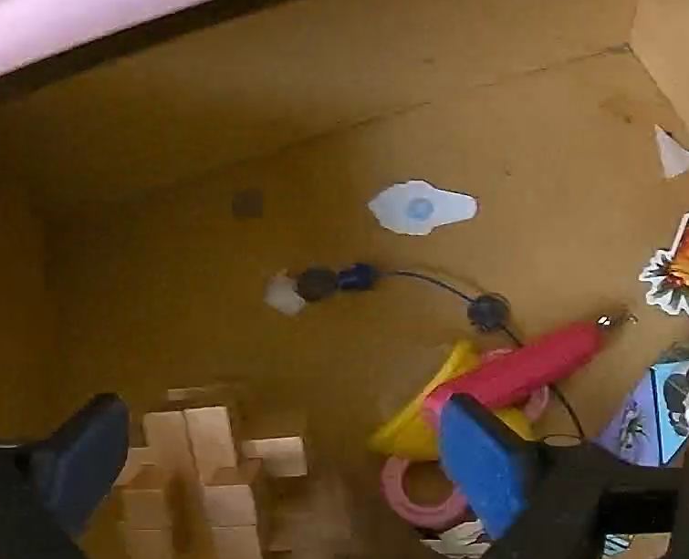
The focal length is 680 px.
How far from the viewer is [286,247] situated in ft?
1.051

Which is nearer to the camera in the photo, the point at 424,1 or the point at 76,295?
the point at 424,1

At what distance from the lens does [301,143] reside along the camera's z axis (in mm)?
344

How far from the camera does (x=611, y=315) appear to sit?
0.277 m

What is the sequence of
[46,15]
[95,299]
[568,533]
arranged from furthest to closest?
[95,299], [46,15], [568,533]

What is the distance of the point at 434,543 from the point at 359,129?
202mm

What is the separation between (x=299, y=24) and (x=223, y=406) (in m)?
0.165

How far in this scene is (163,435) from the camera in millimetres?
215

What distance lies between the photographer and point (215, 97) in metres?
0.305

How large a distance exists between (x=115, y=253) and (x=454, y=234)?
0.546 feet

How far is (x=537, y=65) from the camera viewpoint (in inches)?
13.17

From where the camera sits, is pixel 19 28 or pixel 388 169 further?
pixel 388 169

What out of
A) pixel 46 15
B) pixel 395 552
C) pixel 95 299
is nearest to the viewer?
pixel 46 15

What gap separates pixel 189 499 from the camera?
214 mm

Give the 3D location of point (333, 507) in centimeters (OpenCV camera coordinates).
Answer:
(-0.3, 8.8, 25.5)

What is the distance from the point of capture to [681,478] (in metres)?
0.088

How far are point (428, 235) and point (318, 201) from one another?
0.188ft

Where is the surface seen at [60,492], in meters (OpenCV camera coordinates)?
(-0.043, 0.034, 0.097)

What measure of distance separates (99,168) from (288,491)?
0.183 metres

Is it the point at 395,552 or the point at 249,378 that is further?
the point at 249,378

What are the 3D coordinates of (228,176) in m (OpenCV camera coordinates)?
(-0.059, -0.052, 0.343)

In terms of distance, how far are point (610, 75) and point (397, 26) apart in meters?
0.122

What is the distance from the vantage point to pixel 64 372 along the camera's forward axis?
0.306m
